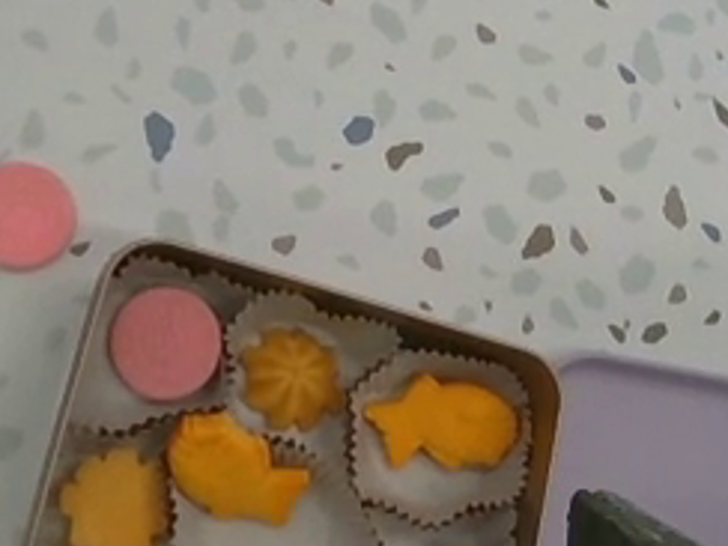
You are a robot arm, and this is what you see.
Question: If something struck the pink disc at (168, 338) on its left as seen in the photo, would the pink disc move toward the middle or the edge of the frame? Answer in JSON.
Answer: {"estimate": "the middle"}

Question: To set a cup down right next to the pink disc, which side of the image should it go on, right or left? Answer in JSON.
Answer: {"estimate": "left"}

